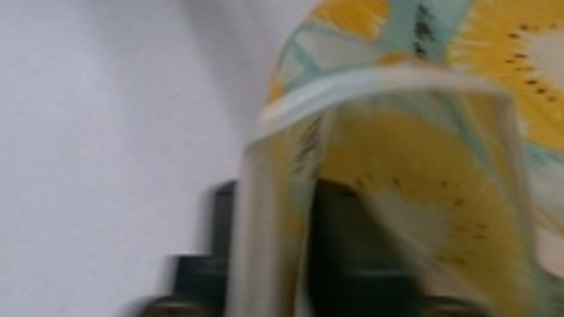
Query: The surface at <318, 30> — depth? Round it.
Result: 10 cm
Query: The surface at <552, 127> — depth? Round it.
Result: 12 cm
Query: The surface at <158, 90> — depth? Round it.
Result: 16 cm
Query: The surface at <158, 174> — depth? Round it.
Result: 14 cm
Query: The surface at <27, 310> — depth? Round it.
Result: 13 cm
Query: The surface at <203, 195> — depth? Round it.
Result: 14 cm
